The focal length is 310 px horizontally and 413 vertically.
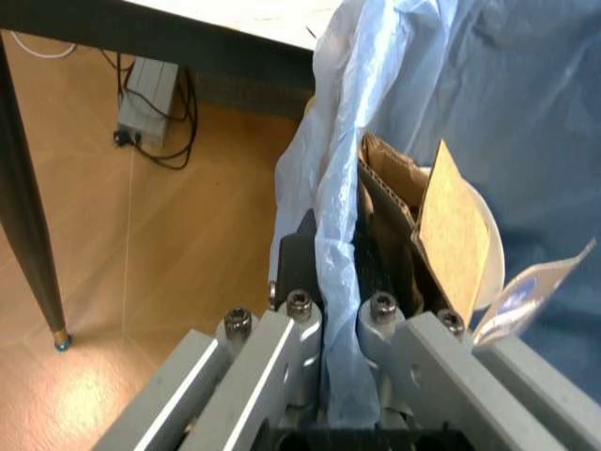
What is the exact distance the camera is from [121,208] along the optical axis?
0.866 m

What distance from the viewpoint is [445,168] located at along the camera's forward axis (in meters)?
0.098

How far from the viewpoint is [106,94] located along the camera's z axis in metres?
0.965

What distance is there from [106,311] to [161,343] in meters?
0.149

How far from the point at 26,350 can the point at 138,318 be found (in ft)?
0.746

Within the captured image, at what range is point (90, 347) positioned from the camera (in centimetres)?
72.9

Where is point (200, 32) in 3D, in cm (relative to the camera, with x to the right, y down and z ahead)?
(-7.0, -10.5, 21.7)

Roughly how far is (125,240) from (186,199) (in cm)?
19.1

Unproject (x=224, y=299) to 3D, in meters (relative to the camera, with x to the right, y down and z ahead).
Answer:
(-0.212, 0.157, 0.885)

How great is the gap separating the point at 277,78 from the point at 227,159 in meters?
0.826

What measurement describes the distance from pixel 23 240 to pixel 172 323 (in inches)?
16.97

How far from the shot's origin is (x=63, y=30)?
205 millimetres

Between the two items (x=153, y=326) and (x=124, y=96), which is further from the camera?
(x=124, y=96)

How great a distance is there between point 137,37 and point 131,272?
28.21 inches

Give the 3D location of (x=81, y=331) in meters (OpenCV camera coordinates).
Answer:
(-0.526, 0.190, 0.733)

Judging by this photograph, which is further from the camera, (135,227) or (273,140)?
(273,140)

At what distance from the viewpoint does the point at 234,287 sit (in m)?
0.906

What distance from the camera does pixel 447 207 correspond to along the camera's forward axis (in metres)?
0.096

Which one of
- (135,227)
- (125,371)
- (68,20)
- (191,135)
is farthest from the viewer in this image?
(191,135)

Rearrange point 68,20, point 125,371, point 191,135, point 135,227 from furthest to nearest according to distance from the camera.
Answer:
point 191,135
point 135,227
point 125,371
point 68,20

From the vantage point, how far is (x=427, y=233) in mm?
90

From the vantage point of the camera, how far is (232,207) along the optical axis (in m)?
0.993

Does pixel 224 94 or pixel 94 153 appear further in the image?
pixel 224 94
